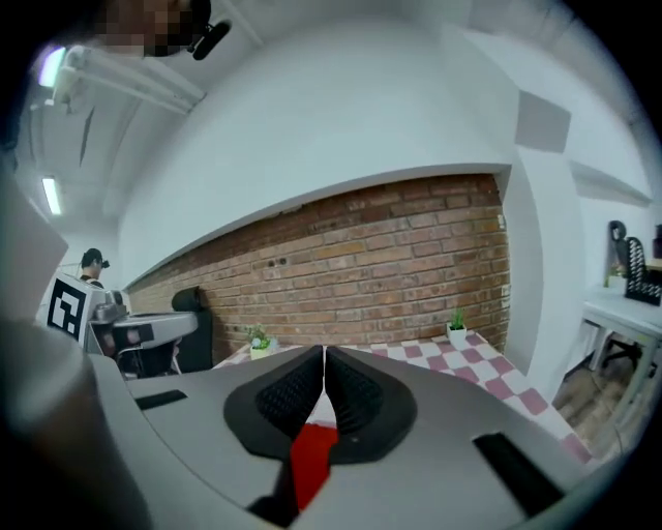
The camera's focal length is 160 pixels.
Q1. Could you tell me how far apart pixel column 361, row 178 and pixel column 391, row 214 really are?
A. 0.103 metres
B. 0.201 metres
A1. B.

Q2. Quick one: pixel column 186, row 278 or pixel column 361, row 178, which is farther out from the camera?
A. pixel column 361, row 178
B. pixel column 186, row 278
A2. B.

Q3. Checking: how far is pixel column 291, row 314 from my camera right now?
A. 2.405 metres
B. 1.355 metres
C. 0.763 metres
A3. C.

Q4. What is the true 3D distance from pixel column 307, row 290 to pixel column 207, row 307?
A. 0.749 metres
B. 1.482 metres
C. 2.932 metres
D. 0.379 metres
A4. A.

